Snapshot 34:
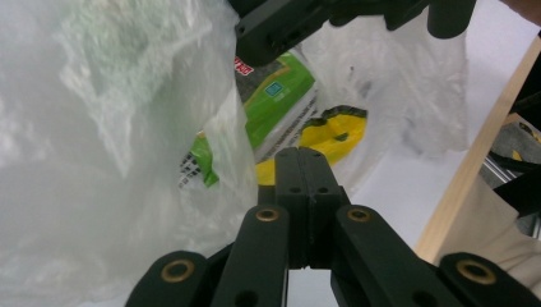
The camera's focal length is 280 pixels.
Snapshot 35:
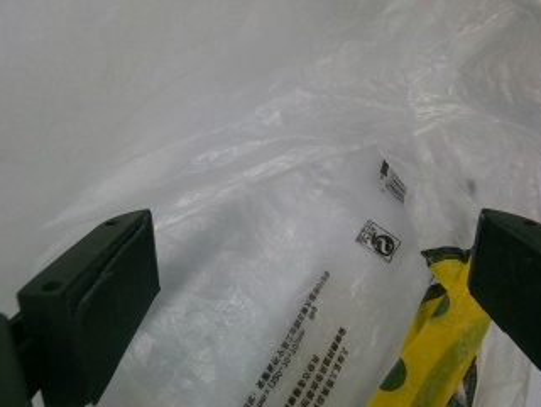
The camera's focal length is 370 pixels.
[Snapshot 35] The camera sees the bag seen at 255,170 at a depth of 20.0 centimetres.
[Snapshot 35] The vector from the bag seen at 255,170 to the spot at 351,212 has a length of 5.6 centimetres.
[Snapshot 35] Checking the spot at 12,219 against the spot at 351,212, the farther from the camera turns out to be the spot at 351,212.
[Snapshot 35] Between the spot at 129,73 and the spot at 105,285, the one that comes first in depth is the spot at 105,285.
